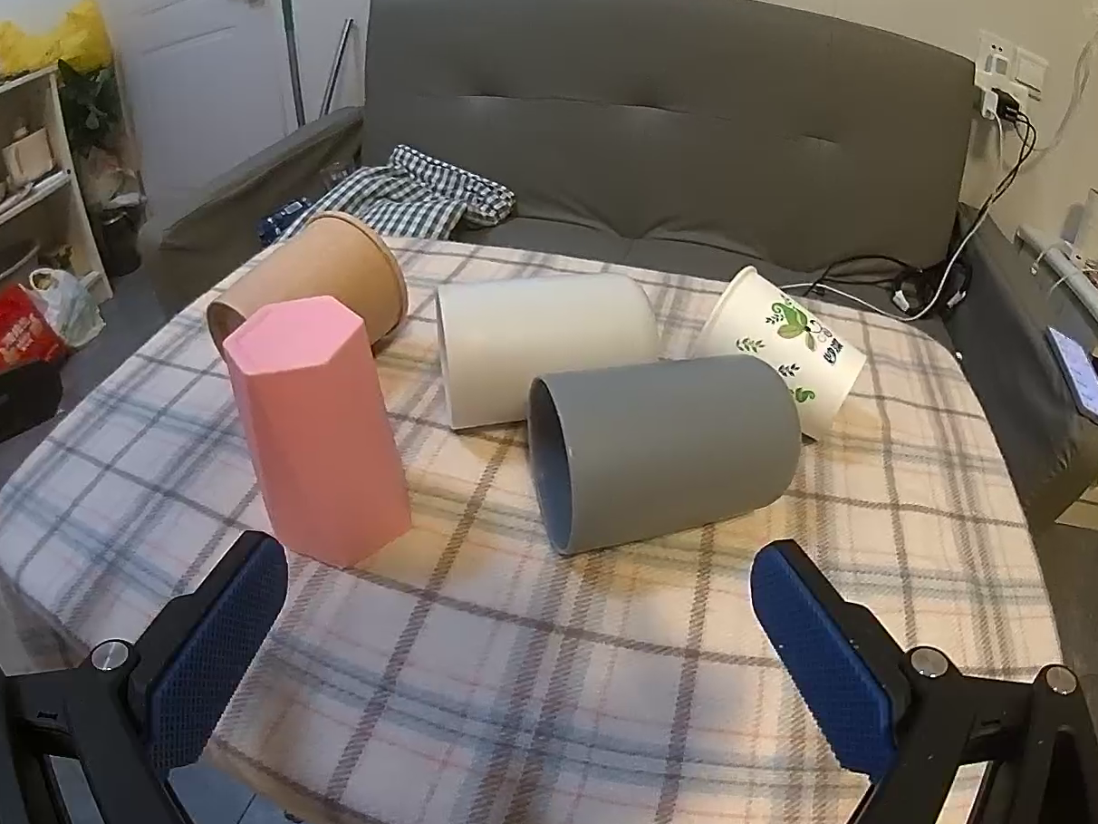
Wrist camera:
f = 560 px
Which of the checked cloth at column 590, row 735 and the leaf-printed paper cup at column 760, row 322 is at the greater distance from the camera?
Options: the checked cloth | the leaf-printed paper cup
the leaf-printed paper cup
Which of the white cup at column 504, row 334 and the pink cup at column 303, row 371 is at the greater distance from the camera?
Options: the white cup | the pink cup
the white cup
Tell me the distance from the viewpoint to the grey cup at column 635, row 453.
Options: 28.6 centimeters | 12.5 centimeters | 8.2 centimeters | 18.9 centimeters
18.9 centimeters
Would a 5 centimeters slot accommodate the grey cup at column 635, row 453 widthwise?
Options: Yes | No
No
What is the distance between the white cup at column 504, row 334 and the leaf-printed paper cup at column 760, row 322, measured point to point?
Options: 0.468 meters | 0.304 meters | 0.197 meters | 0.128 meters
0.128 meters
